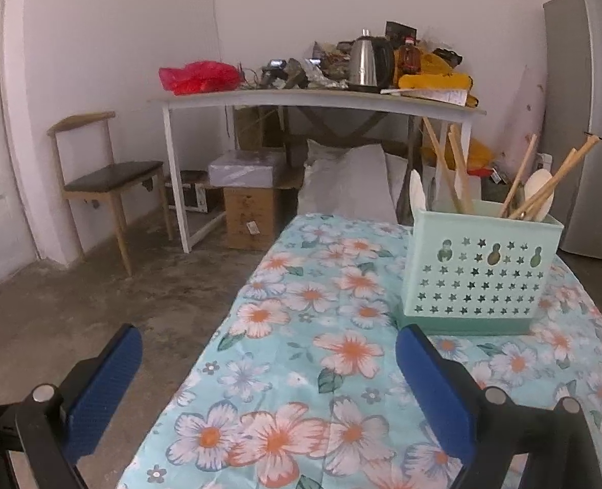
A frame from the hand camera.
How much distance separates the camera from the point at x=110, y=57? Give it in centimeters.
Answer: 120.3
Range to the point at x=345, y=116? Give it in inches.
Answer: 71.7
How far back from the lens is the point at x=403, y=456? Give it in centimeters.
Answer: 19.1
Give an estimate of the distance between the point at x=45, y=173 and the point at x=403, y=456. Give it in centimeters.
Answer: 153.0
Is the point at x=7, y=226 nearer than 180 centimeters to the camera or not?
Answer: Yes.
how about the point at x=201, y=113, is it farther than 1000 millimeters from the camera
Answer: Yes.
